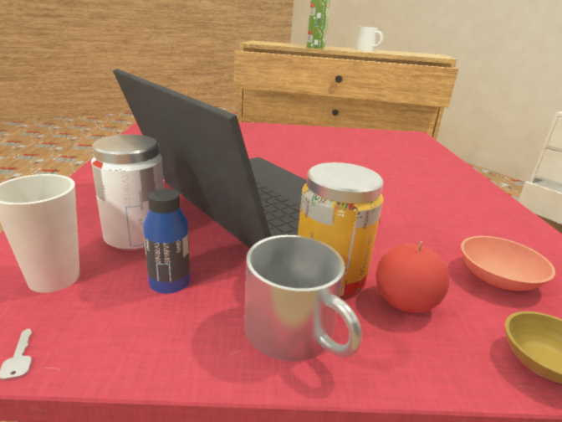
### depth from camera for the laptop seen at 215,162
42.6 centimetres

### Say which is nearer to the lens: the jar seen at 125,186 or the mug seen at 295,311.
the mug

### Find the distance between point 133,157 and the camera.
42.1 centimetres

